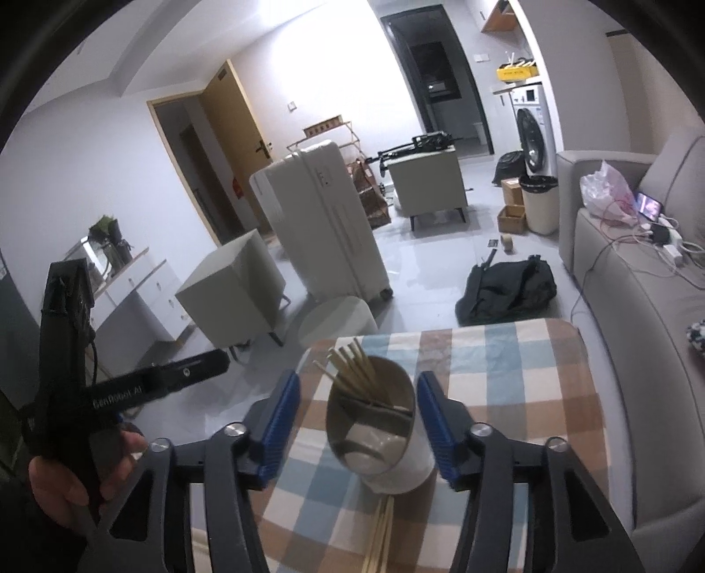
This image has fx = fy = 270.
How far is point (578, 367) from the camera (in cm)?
33.5
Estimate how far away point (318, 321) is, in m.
0.984
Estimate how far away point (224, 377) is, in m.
1.215
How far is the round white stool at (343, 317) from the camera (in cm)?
100.7
